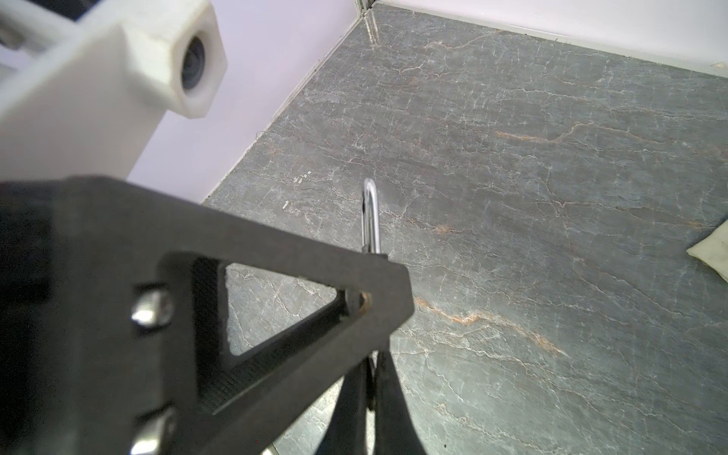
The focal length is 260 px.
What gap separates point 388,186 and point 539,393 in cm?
30.2

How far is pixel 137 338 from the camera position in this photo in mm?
47

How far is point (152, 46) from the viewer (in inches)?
2.90

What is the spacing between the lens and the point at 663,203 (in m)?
0.30

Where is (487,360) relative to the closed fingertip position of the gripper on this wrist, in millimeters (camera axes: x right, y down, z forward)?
(138, 102, 199)

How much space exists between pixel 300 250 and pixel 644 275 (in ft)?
1.29

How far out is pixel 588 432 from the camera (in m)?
0.25

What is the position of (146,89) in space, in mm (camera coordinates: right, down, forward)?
(-70, -38, 81)

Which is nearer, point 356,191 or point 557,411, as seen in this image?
point 557,411

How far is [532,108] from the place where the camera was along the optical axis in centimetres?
39.3

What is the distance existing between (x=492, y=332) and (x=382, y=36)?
0.57 meters

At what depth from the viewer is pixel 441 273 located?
34.2 cm

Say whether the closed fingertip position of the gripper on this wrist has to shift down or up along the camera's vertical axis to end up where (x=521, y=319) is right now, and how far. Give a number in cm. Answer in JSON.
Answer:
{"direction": "down", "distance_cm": 6.0}

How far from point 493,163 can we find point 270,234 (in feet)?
1.27

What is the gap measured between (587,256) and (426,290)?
7.54 inches

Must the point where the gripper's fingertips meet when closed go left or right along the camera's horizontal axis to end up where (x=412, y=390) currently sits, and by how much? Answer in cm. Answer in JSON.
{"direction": "right", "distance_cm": 5.4}

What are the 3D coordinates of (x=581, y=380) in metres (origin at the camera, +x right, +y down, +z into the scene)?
(0.222, 0.158, 0.265)

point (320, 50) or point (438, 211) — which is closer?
point (438, 211)

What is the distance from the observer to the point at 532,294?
30.5 cm

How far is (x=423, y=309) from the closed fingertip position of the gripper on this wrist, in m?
0.26

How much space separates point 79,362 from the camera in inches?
1.62

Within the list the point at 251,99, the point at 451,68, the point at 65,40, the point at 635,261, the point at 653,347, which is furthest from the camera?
the point at 251,99

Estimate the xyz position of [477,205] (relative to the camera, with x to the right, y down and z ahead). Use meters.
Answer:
(0.155, -0.017, 0.362)

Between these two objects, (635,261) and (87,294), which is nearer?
(87,294)

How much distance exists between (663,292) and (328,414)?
1.270 ft

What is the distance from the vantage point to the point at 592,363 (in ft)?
0.88

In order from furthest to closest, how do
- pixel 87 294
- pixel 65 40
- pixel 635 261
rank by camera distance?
1. pixel 635 261
2. pixel 65 40
3. pixel 87 294
